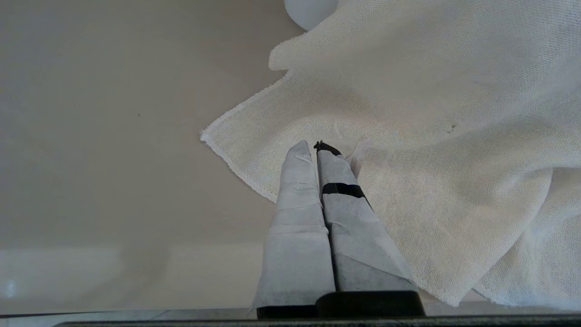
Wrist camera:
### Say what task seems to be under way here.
Handling or folding a cloth

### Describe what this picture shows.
A gripper with two fingers wrapped in pale tape reaches over a rumpled cream cloth lying on a plain, light-coloured surface, with part of a white object at the top edge.

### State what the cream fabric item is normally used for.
Wiping or drying things

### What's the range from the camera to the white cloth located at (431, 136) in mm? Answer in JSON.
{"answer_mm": 179}

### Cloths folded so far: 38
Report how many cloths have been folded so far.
So far, 38 cloths have been folded.

